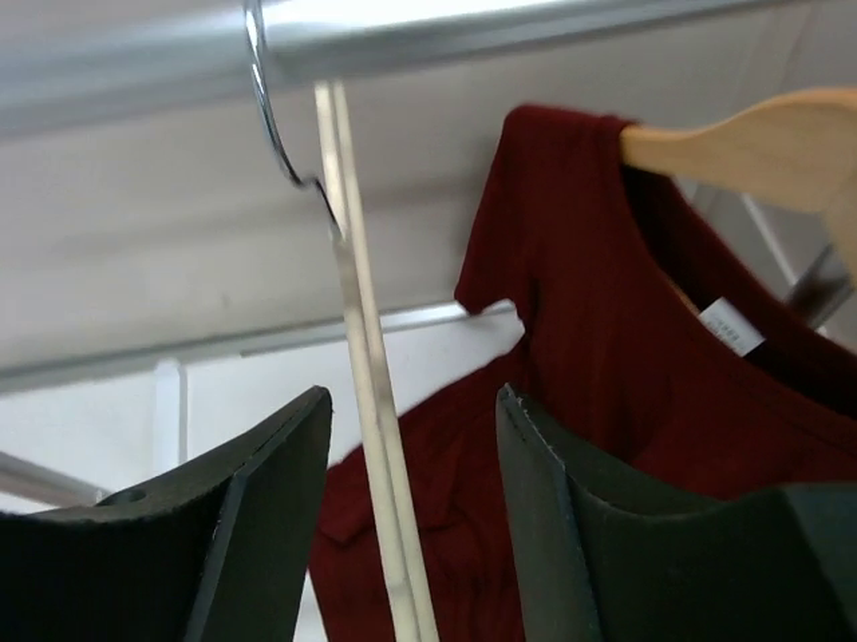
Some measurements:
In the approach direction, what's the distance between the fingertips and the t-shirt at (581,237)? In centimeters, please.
18.0 cm.

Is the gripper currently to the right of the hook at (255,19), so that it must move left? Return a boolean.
True

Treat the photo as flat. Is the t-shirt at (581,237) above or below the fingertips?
Above.

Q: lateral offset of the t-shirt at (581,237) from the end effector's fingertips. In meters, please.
0.103 m to the right.

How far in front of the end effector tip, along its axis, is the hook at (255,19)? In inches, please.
1.7 in.

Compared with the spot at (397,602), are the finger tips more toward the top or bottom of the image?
Top.

